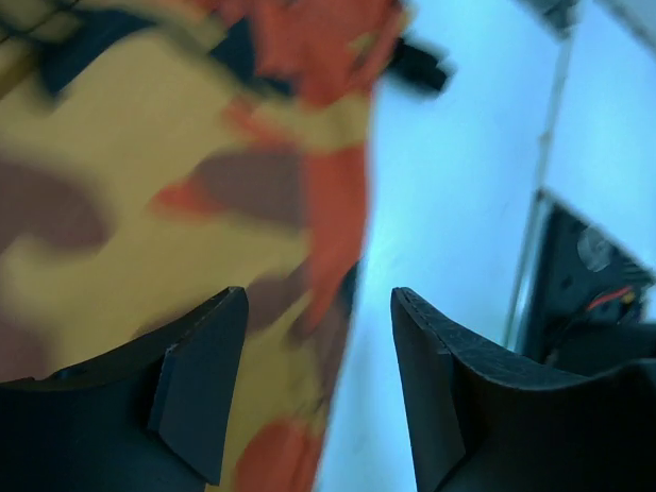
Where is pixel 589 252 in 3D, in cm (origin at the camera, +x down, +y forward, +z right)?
(0.4, 27.0, 17.3)

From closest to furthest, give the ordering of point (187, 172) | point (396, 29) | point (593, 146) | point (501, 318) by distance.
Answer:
point (187, 172), point (396, 29), point (501, 318), point (593, 146)

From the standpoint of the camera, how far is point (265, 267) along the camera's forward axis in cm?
16.4

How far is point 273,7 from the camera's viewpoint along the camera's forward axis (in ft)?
0.60

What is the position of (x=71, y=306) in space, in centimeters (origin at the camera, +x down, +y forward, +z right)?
(2.0, 13.4, -8.3)

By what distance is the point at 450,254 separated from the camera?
0.749 ft

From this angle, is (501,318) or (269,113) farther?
(501,318)

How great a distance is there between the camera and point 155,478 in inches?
3.01

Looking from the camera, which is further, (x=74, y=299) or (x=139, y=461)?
(x=74, y=299)

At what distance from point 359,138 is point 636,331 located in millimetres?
166

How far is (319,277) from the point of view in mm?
176

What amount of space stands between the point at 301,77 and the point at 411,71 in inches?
2.96

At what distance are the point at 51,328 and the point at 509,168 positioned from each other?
25.1cm

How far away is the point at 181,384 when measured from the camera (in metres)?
0.09

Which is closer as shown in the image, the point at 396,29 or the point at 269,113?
the point at 269,113

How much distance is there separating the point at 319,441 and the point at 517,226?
17.3 cm

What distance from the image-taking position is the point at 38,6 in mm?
142

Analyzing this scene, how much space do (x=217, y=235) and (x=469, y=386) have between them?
0.11 metres

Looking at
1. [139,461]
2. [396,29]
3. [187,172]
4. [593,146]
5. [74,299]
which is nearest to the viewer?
[139,461]

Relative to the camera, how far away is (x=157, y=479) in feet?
0.25

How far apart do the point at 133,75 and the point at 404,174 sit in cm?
13.5

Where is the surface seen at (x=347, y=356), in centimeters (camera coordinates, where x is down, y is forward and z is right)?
(5.1, 19.0, 0.9)

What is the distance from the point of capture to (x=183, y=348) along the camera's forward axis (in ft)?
0.29
